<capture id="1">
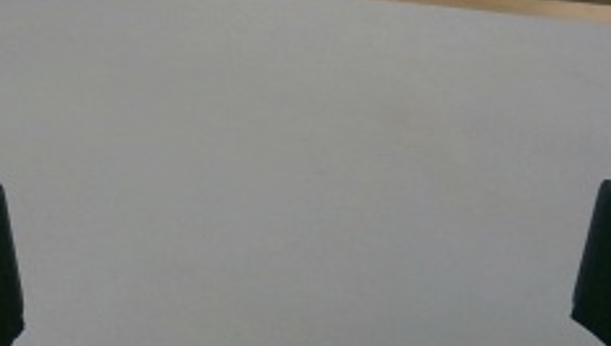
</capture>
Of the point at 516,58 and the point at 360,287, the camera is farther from the point at 516,58.
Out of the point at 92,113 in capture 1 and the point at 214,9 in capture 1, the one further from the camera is the point at 214,9 in capture 1.
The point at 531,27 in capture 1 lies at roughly 38 cm from the camera.
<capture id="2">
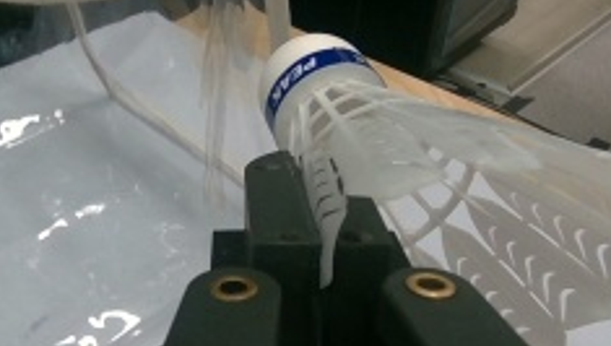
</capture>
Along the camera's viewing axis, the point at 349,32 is 151 cm out.
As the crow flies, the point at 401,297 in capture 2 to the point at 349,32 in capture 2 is 148 cm.
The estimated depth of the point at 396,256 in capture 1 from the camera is 20 cm.
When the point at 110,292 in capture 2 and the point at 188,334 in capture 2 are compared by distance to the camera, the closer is the point at 188,334 in capture 2.
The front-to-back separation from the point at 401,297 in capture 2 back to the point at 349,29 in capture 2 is 143 cm.
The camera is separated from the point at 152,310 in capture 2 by 29 cm.
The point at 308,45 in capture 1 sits 36 cm from the camera.
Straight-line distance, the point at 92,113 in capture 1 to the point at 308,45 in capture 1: 14 cm.
